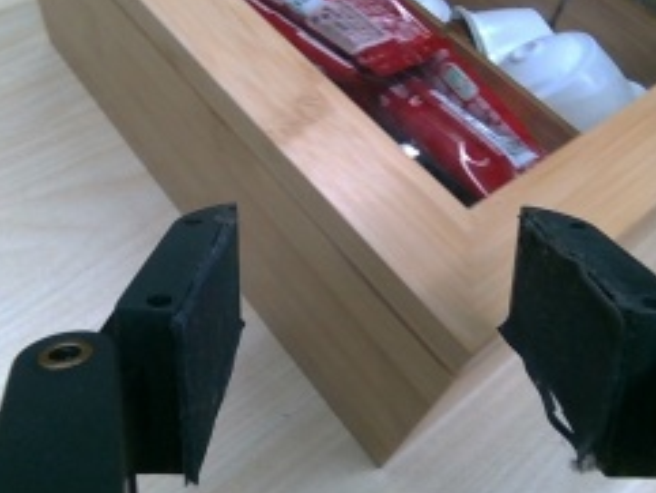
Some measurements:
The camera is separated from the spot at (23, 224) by 21.0 centimeters.
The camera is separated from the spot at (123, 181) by 22.5 centimeters.
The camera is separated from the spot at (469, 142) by 15.3 centimeters.
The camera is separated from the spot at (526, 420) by 19.3 centimeters.
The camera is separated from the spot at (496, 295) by 11.4 centimeters.
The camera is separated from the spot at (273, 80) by 14.1 centimeters.
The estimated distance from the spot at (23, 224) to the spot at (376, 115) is 13.4 centimeters.
